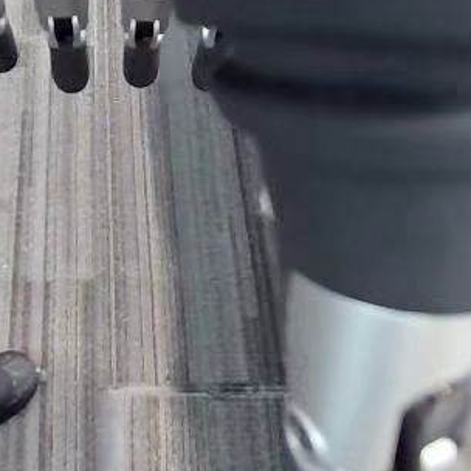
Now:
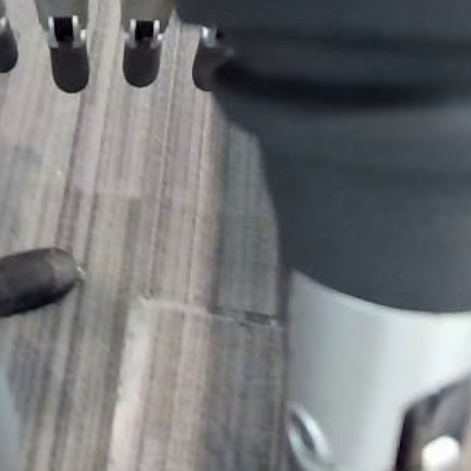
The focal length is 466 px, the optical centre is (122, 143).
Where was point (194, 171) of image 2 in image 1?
[146, 240]
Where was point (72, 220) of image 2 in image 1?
[24, 316]
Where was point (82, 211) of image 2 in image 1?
[34, 304]
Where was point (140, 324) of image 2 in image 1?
[112, 419]
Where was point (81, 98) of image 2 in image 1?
[19, 181]
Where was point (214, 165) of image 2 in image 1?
[165, 230]
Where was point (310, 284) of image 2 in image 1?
on the gripper
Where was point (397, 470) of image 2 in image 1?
on the gripper
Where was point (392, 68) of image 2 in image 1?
on the gripper
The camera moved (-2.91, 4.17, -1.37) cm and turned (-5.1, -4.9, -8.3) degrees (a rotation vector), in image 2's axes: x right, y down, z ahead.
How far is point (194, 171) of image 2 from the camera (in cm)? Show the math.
Same point in image 1: (146, 240)
Lens distortion: small
With the camera's turn undone = (146, 240) rotated by (5.1, 4.9, 8.3) degrees = (174, 203)
Parallax in y = 203 − 171 = 32 px
Pixels from centre = 203 − 143 = 60 px
Depth = (focal length × move down − pixels from centre × move ahead) ÷ parallax = (466 × 4.17 − 60 × (-1.37)) ÷ 32 = (1943.22 − (-82.2)) ÷ 32 = 2025.42 ÷ 32 = 63.3 cm
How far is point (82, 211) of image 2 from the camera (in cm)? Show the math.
Same point in image 1: (34, 304)
Lens distortion: small
With the camera's turn undone = (34, 304) rotated by (5.1, 4.9, 8.3) degrees = (58, 246)
Parallax in y = 246 − 211 = 35 px
Pixels from centre = 246 − 143 = 103 px
Depth = (focal length × move down − pixels from centre × move ahead) ÷ parallax = (466 × 4.17 − 103 × (-1.37)) ÷ 35 = (1943.22 − (-141.11)) ÷ 35 = 2084.33 ÷ 35 = 59.6 cm
